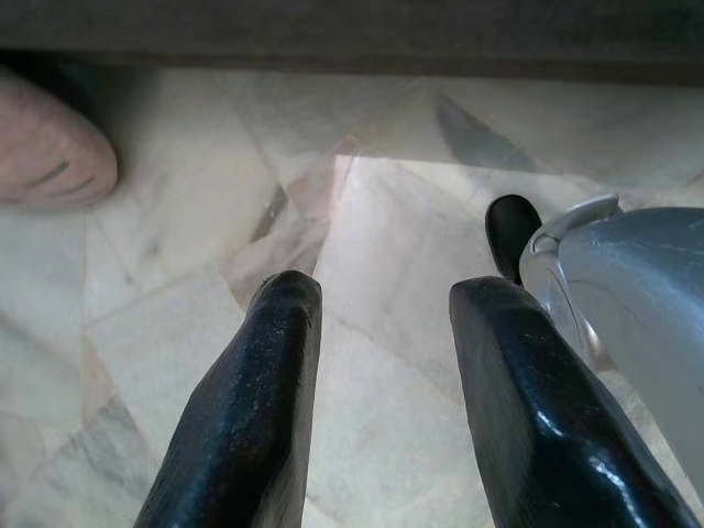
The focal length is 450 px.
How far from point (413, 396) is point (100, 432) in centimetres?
58.4

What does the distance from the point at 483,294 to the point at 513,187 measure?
0.57 metres

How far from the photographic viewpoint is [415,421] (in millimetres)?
657

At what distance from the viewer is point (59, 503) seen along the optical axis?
0.85m

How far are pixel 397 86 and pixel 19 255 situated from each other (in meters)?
0.76

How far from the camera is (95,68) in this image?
819 millimetres

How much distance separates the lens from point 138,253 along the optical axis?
76.1 centimetres

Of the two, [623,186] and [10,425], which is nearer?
[623,186]

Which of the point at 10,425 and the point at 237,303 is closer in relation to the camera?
the point at 237,303

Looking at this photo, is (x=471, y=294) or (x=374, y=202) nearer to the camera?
(x=471, y=294)

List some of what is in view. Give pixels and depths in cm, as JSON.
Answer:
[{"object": "pink pillow", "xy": [51, 149], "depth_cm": 59.4}]

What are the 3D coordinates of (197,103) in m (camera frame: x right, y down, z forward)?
(-0.265, -0.267, 0.744)

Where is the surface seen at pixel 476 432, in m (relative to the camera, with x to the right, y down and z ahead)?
(0.023, 0.032, 0.085)

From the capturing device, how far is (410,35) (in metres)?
0.31

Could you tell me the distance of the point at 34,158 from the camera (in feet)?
1.91

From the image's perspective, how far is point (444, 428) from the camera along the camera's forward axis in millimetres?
646

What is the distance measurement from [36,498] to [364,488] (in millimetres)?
672

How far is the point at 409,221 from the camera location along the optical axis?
0.64m
